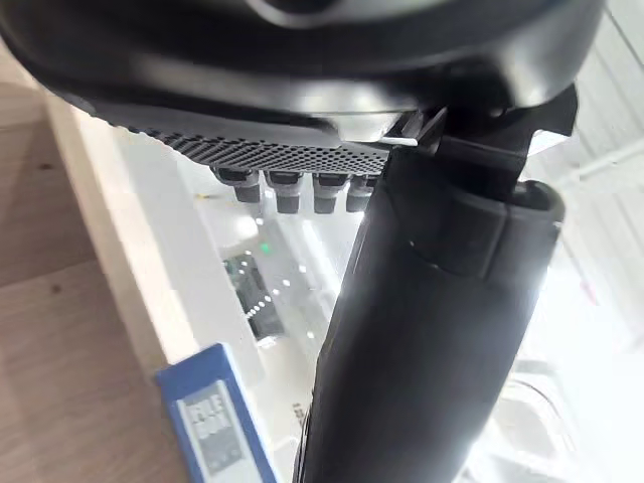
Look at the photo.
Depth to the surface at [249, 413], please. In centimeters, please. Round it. Approximately 16 cm.
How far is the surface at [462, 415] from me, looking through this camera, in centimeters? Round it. Maybe 5 cm.
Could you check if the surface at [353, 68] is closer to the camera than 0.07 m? Yes
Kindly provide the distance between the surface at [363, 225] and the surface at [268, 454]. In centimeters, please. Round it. ~16 cm
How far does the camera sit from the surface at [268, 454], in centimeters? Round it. Looks like 16 cm.
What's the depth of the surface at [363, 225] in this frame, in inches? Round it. Depth: 2 in.
